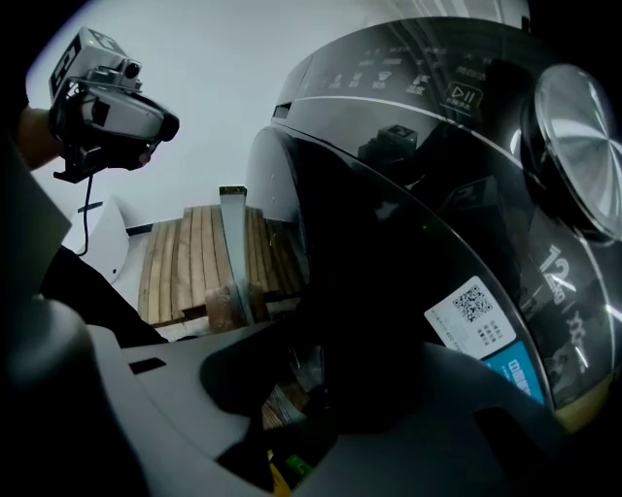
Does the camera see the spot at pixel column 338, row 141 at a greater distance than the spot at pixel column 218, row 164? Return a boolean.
False
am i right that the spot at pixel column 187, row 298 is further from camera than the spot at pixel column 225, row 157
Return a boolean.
False
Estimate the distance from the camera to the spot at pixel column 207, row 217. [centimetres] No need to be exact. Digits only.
106
